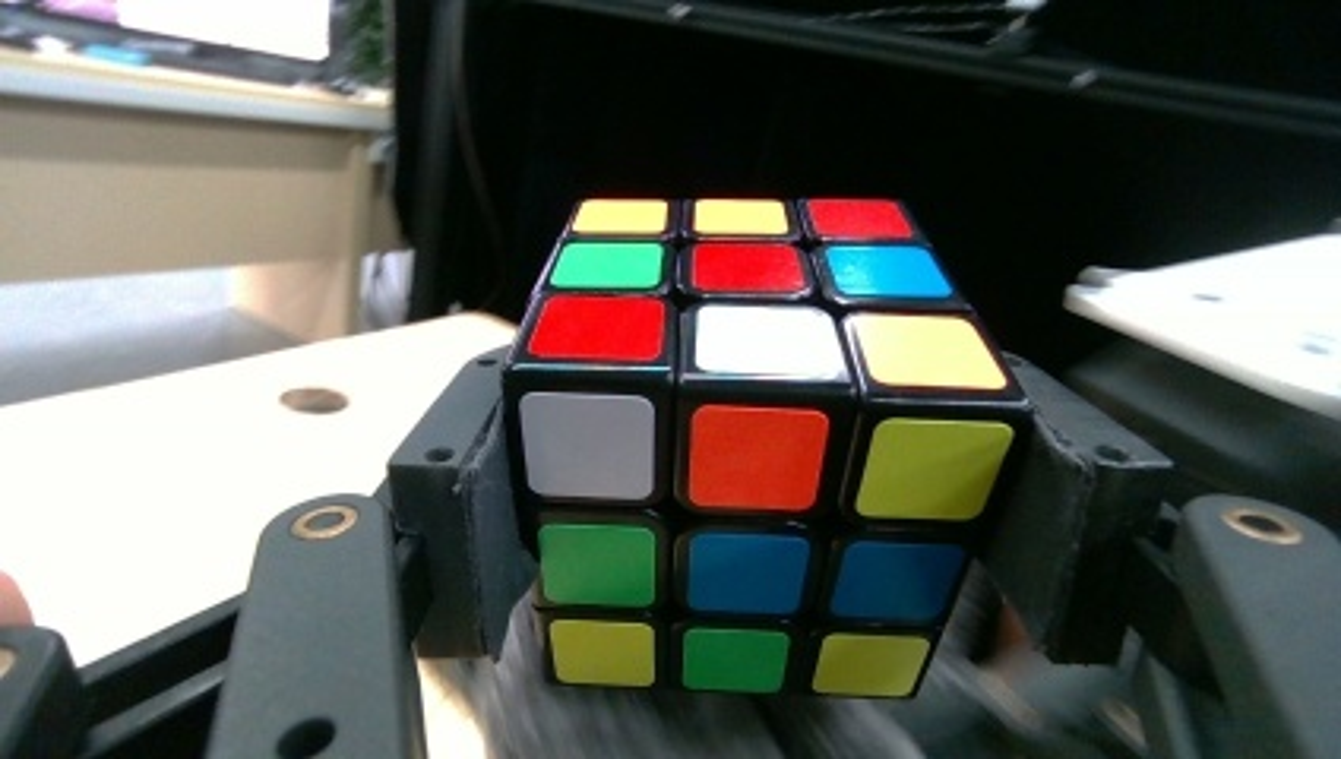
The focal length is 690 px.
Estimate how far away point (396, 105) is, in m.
1.478
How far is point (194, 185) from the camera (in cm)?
143.4
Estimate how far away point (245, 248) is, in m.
1.578
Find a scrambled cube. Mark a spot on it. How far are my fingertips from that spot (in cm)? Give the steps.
Where the fingertips would meet: pixel (732, 418), depth ~ 11.2 cm
Scrambled cube: pixel (760, 460), depth ~ 8.5 cm
Forward = object depth - fingertip depth = 8.5 - 11.2 = -2.7 cm
Right of the fingertips ~ 0.1 cm
Down from the fingertips ~ 0.4 cm
Distance = sqrt(forward**2 + right**2 + down**2) = sqrt((-2.7)**2 + 0.1**2 + 0.4**2) = 2.7 cm
